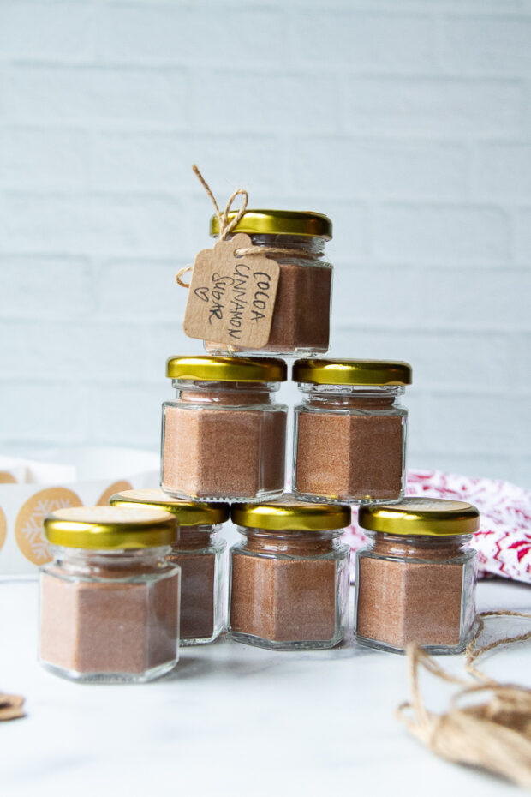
- larger physical object the brown powder in jar at pixel (109, 626) or the stack of jars: The stack of jars
- object length the gold metal lid at pixel (110, 527): 4.4 centimetres
- estimated width of the glass jar at pixel (109, 594): 4.5 centimetres
- the gold metal lid at pixel (110, 527) depth (from camera): 44.8 centimetres
